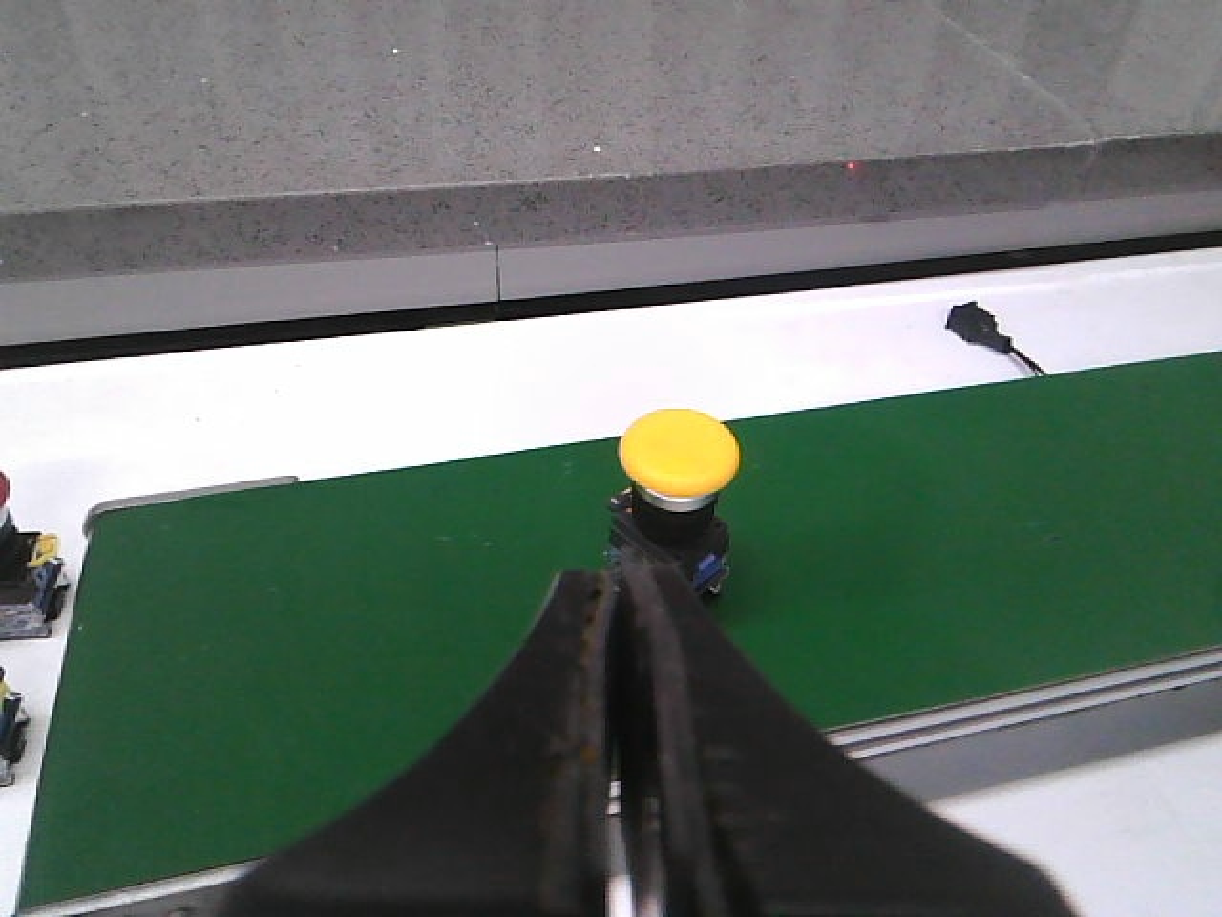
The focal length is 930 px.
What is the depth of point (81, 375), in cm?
52.4
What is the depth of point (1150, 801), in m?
0.36
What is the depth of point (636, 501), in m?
0.31
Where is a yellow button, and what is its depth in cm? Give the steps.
Position in the image: (680, 453)
Endpoints: (619, 453), (737, 453)
Span in pixels = 737 - 619 = 118 px
Actual span ~ 3.7 cm
Distance from the camera = focal length * actual span / span in pixels = 930 * 3.7 / 118 = 29.2 cm
